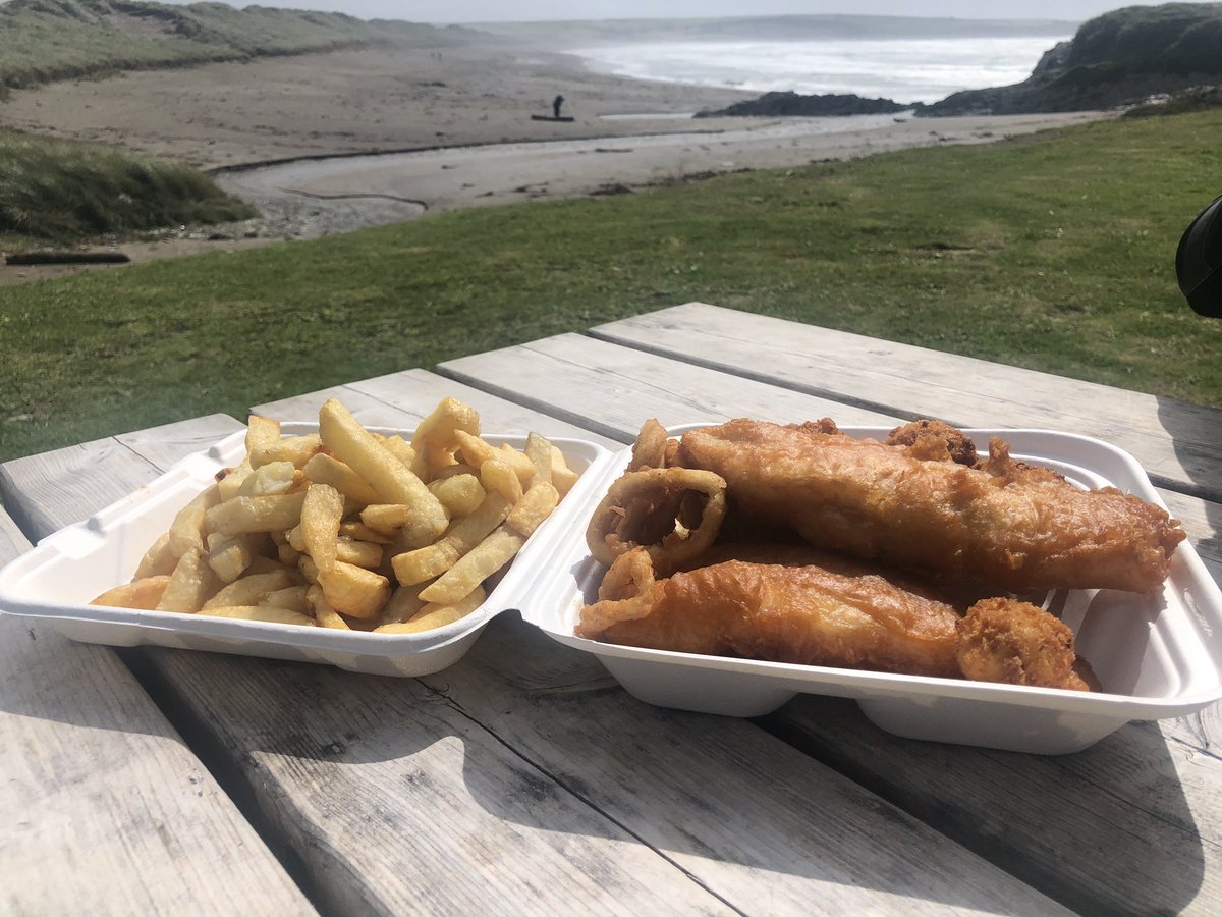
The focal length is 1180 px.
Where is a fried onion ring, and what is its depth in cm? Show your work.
Position in the image: (658, 516)
Opposite edges: (586, 536), (725, 497)
Size in the image = sqrt((725 - 586)^2 + (536 - 497)^2) = 144 px
Actual size: about 6.0 cm
Distance = focal length * actual size / size in the image = 1180 * 6.0 / 144 = 49.2 cm
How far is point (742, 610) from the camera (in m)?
0.43
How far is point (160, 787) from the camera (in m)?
0.45
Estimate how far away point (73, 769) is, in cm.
45.9
